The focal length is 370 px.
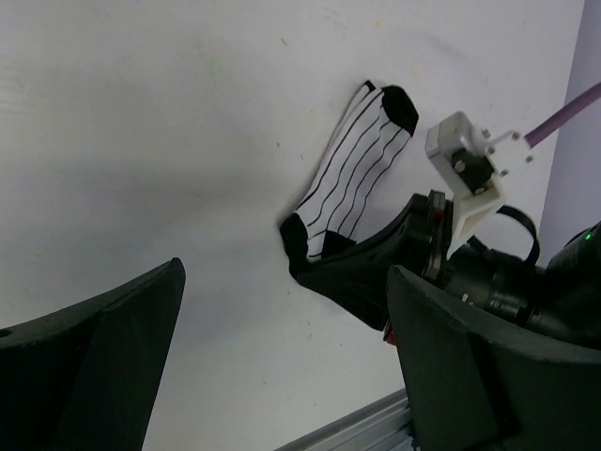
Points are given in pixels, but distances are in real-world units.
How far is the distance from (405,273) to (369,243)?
0.523 feet

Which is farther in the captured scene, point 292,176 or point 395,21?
point 395,21

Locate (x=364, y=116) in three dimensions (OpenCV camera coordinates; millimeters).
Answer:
(62, -105, 344)

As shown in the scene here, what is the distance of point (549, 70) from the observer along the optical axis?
0.581 meters

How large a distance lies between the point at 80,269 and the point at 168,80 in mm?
129

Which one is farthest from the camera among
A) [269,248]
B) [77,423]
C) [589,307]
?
[269,248]

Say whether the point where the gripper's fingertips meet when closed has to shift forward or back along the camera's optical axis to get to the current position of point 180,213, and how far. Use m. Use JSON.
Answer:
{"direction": "forward", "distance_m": 0.103}

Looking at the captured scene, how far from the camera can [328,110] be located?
31.6cm

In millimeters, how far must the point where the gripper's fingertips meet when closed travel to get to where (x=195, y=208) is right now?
132

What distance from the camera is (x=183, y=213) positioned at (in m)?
0.253

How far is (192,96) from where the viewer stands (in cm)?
24.3

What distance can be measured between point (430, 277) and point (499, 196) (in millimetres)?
63

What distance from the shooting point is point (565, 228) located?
0.669 meters

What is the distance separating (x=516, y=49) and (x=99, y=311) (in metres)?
0.604

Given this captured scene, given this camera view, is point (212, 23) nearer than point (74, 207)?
No

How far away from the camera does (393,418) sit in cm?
46.0

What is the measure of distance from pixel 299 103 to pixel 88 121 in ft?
0.504

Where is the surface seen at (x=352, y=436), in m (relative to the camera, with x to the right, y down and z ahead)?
(0.061, 0.239, 0.417)

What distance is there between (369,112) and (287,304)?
194 millimetres

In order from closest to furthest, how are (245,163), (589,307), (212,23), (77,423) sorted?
(77,423), (589,307), (212,23), (245,163)

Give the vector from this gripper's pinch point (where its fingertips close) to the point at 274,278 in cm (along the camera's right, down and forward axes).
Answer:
(-1.5, 2.5, 16.5)

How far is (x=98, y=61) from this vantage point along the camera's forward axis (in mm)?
206

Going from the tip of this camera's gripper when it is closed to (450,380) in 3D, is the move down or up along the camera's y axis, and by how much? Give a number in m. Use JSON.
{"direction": "down", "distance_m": 0.019}

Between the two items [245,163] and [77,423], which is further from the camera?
[245,163]

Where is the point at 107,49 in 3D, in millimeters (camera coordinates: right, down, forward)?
(-109, -102, 208)

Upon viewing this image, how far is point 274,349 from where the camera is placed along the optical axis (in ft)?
1.078

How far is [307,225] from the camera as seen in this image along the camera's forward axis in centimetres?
32.5
